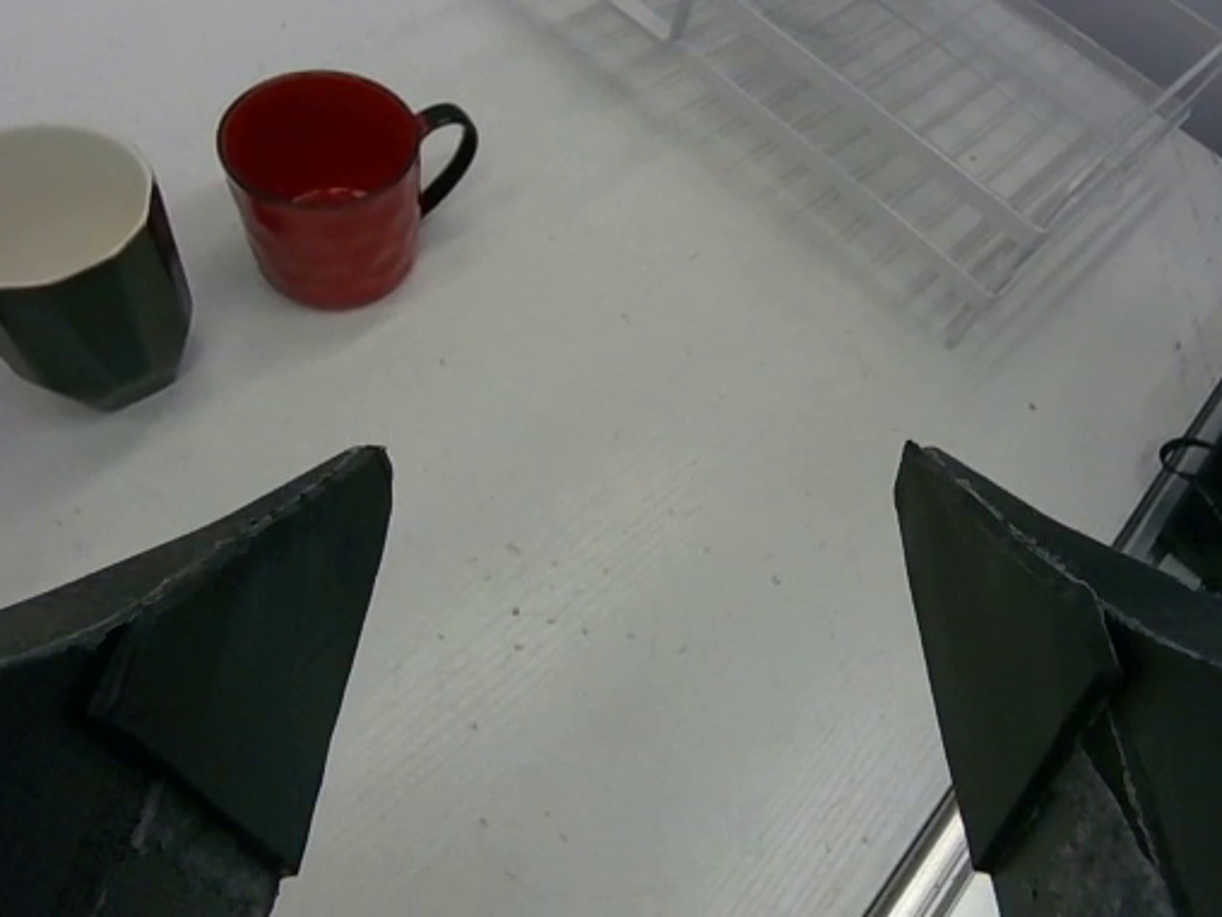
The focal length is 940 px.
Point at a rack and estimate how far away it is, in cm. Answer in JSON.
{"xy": [951, 107], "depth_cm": 67.4}
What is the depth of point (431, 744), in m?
0.378
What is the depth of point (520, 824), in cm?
37.0
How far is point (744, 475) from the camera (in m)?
0.476
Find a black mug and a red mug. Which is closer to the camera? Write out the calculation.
Black mug: at (37, 222), depth ≈ 35.1 cm
Red mug: at (316, 148), depth ≈ 48.0 cm
Depths: 35.1 < 48.0
Closer: black mug
